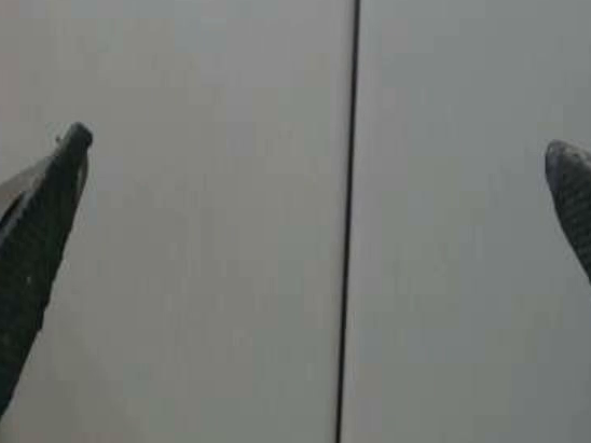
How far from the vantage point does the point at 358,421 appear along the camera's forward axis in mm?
721

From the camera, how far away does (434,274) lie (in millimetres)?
694

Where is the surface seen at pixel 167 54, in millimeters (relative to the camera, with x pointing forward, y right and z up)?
(719, -179, 176)

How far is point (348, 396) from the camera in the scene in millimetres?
720

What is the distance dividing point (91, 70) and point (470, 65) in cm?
52.2

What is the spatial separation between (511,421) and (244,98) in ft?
1.541

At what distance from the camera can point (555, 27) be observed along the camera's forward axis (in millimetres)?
653

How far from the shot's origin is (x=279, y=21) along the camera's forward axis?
69.7cm

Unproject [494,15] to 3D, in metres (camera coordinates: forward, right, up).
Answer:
(0.662, 0.254, 0.198)

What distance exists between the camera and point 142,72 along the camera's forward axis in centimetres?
72.5

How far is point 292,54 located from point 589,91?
0.375 m

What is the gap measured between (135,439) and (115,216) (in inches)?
9.49

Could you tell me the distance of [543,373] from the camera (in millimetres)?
684

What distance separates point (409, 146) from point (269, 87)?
19.5cm

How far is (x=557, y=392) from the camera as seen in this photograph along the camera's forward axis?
683 mm

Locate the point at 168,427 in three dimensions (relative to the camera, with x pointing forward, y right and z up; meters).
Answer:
(0.756, -0.180, -0.217)

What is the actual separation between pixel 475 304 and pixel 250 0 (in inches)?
16.62

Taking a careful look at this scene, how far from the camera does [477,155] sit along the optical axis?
0.676m
